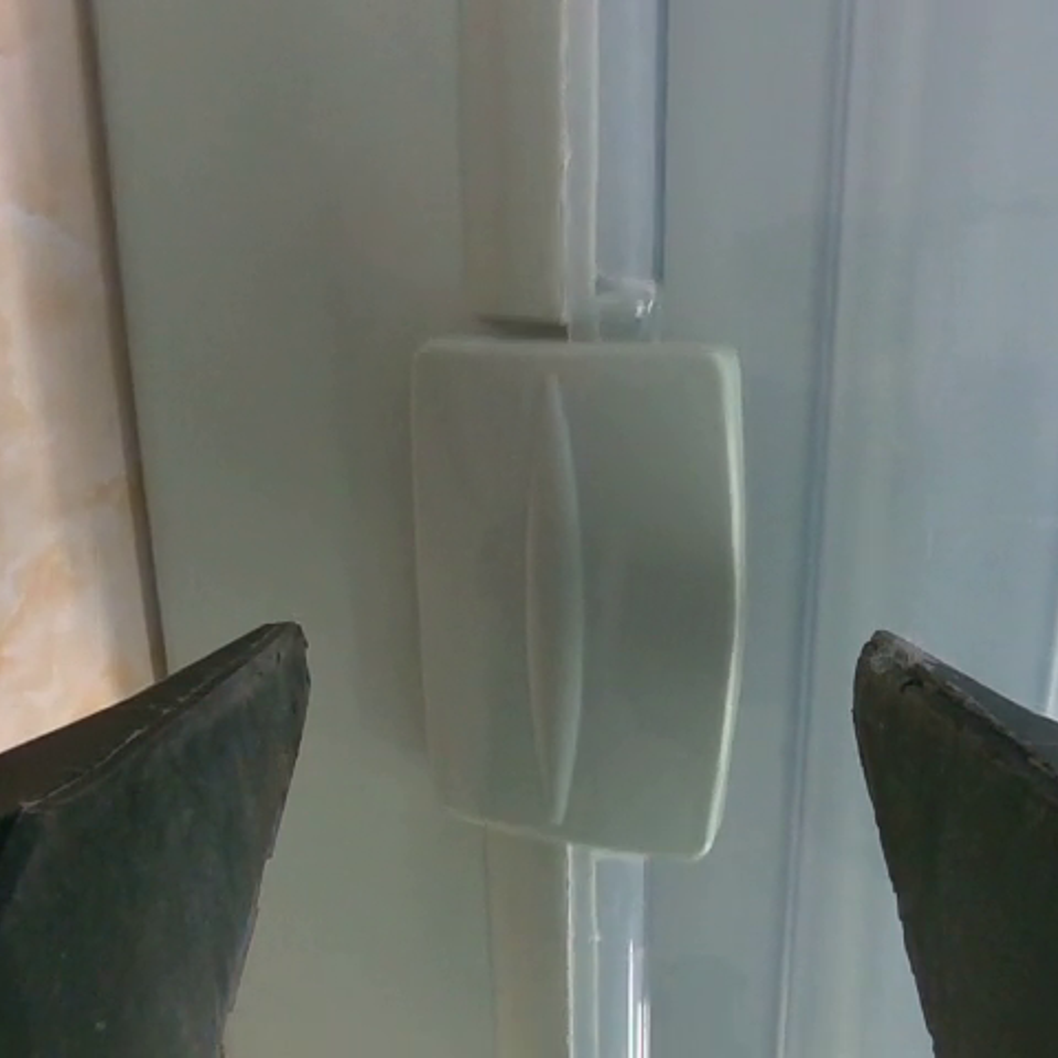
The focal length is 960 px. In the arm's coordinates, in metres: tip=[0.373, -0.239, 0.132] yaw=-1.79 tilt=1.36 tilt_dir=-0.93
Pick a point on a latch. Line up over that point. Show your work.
Latch: at (576, 591)
Where the gripper would land: (4, 619)
Error right in the picture ≈ 0.011 m
Error up in the picture ≈ 0.009 m
Picture right, in the arm's axes = (cos(yaw), sin(yaw)) = (cos(-1.79), sin(-1.79)) = (-0.217, -0.976)
Picture up, in the arm's axes = (-sin(yaw), cos(yaw)) = (0.976, -0.217)
Move = error right · picture right + error up · picture up = 0.011 · (-0.217, -0.976) + 0.009 · (0.976, -0.217) = (0.006, -0.013) m
Goal = tip + move = (0.373, -0.239) + (0.006, -0.013) = (0.379, -0.252) m
Length of the move = √(0.006² + (-0.013)²) = 0.014 m
Lined up before the move (within 0.02 m)? 0.014 < 0.02, so yes
